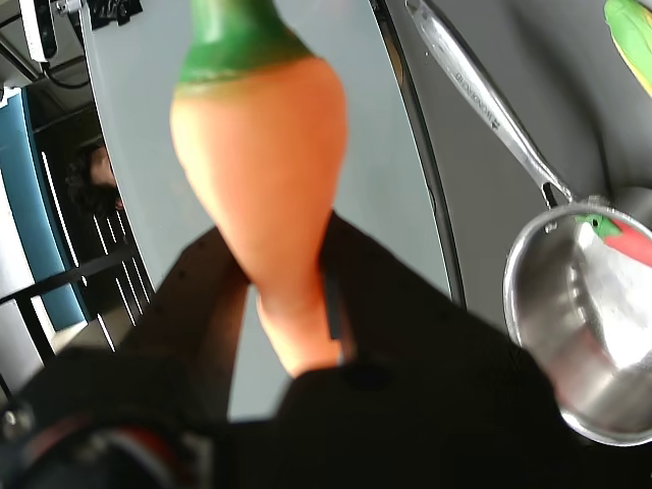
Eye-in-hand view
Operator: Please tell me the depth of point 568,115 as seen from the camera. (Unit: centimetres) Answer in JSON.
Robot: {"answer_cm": 33.8}
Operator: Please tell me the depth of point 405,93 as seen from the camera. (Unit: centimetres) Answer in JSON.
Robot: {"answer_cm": 55.1}
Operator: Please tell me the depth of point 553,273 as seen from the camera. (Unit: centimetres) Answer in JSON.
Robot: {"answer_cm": 37.1}
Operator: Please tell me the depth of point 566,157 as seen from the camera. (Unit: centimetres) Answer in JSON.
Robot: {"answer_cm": 36.4}
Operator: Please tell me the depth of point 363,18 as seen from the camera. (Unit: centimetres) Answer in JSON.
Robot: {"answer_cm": 52.0}
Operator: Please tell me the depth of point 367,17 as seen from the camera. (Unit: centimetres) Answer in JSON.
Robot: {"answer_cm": 51.9}
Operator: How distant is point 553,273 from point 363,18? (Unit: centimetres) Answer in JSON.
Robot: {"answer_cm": 39.9}
